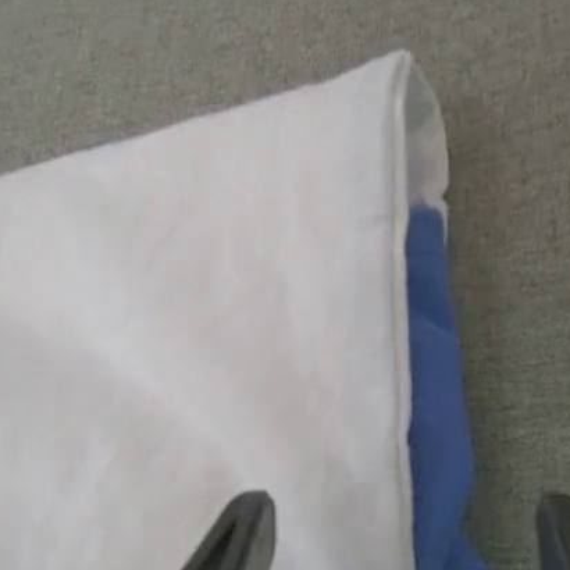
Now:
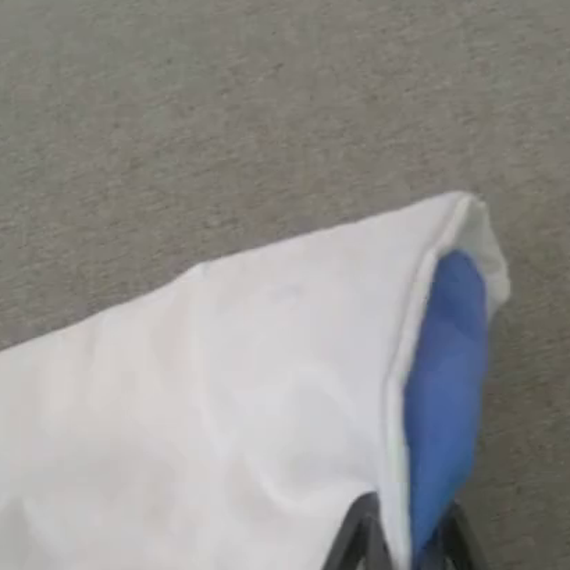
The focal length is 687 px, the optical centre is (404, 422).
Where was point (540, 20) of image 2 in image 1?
out of view
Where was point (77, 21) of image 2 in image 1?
out of view
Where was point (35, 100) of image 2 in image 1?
out of view
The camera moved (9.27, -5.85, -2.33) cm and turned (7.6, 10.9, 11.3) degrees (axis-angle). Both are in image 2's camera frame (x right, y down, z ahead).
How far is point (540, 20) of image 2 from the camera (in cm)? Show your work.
Same point in image 1: out of view, so can't triangulate
Depth by eye: about 22.2 cm
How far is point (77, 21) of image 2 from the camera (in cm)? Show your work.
Same point in image 1: out of view, so can't triangulate
Depth by eye: about 26.1 cm
